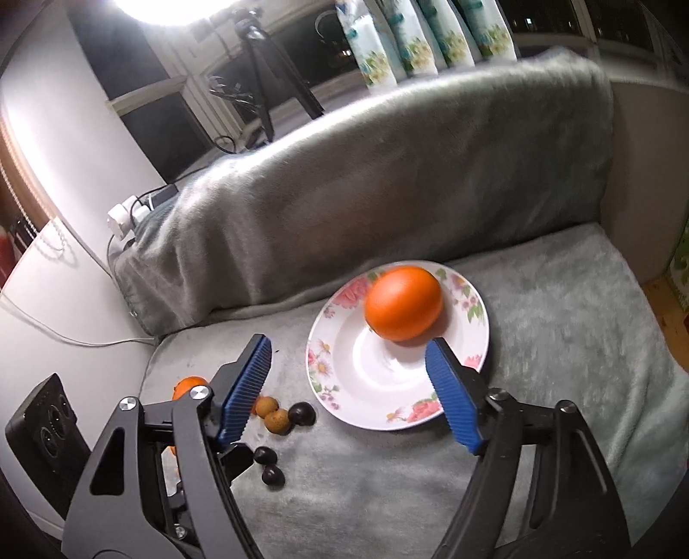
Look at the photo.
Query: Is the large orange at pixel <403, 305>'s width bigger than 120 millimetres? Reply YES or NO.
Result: NO
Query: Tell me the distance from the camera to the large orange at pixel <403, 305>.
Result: ~213 millimetres
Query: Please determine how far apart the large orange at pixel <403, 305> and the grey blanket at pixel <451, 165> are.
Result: ~133 millimetres
